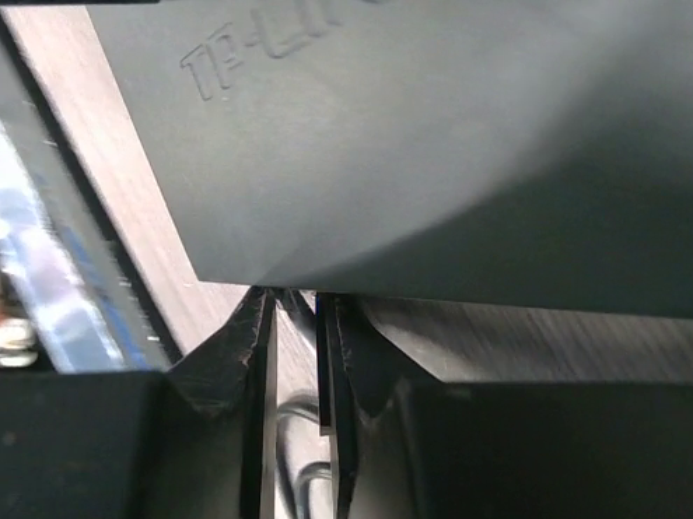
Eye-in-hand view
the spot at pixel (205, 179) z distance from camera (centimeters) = 12.8
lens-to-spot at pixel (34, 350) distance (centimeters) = 82.8
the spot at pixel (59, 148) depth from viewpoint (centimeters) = 32.1
